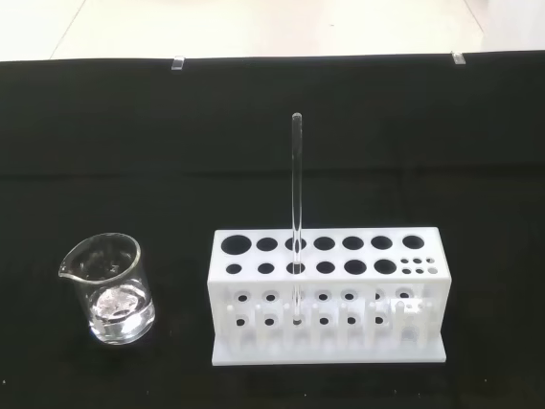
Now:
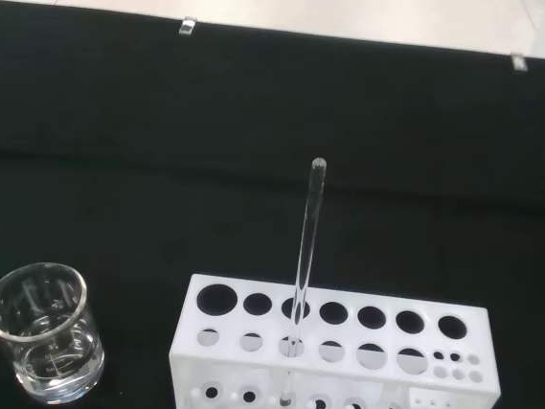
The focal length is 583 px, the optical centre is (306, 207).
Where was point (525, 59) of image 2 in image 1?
[462, 55]
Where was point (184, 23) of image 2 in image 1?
[174, 61]
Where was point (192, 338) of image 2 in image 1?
[222, 270]
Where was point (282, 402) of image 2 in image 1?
[295, 322]
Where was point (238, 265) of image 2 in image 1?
hidden
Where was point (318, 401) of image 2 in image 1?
[322, 319]
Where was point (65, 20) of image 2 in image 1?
[75, 70]
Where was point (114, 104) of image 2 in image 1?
[128, 130]
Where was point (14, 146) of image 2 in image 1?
[53, 170]
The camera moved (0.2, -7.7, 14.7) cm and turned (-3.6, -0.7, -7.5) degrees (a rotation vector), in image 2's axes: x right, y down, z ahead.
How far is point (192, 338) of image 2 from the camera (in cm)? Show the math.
Match in image 1: (222, 270)
Lens distortion: small
Without the rotation = (222, 270) rotated by (3.6, 0.7, 7.5) degrees = (225, 222)
Shift in y = 222 - 338 = -116 px
Pixels from centre = 222 - 207 = 15 px
Depth = (focal length × move down - pixels from centre × move ahead) / shift = (583 × (-7.7) - 15 × 14.7) / (-116) = (-4489.1 - 220.5) / (-116) = -4709.6 / (-116) = 40.6 cm
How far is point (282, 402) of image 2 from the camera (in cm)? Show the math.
Match in image 1: (295, 322)
Lens distortion: small
Without the rotation = (295, 322) rotated by (3.6, 0.7, 7.5) degrees = (290, 283)
Shift in y = 283 - 402 = -119 px
Pixels from centre = 283 - 207 = 76 px
Depth = (focal length × move down - pixels from centre × move ahead) / shift = (583 × (-7.7) - 76 × 14.7) / (-119) = (-4489.1 - 1117.2) / (-119) = -5606.3 / (-119) = 47.1 cm
